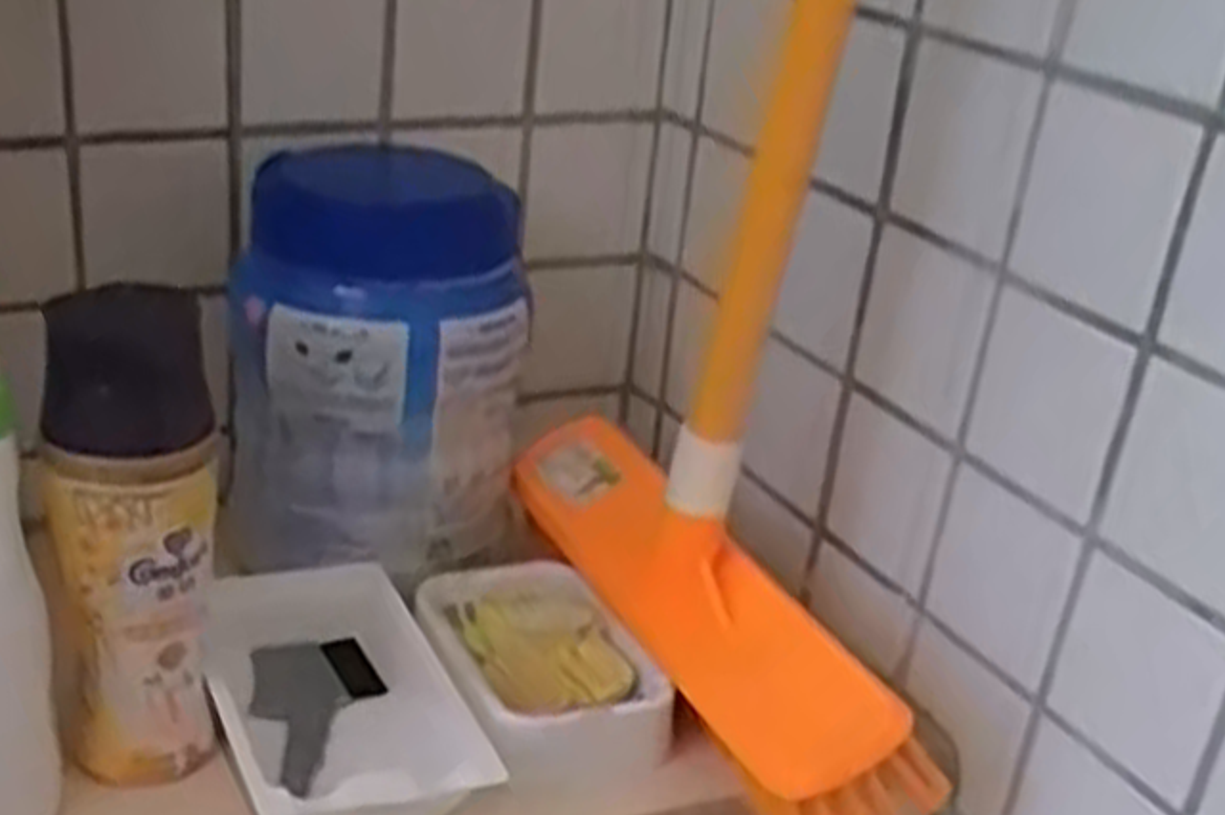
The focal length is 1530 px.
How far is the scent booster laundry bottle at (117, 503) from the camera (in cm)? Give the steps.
Opposite edges: (127, 283), (127, 784)
Physical span ≈ 19.3 cm
Apparent span = 784 − 283 = 501 px
Distance from the camera = focal length × physical span / apparent span = 1530 × 19.3 / 501 = 58.9 cm
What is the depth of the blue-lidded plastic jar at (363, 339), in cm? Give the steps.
Opposite edges: (403, 145), (403, 589)
Physical span ≈ 21.3 cm
Apparent span = 589 − 145 = 444 px
Distance from the camera = focal length × physical span / apparent span = 1530 × 21.3 / 444 = 73.4 cm
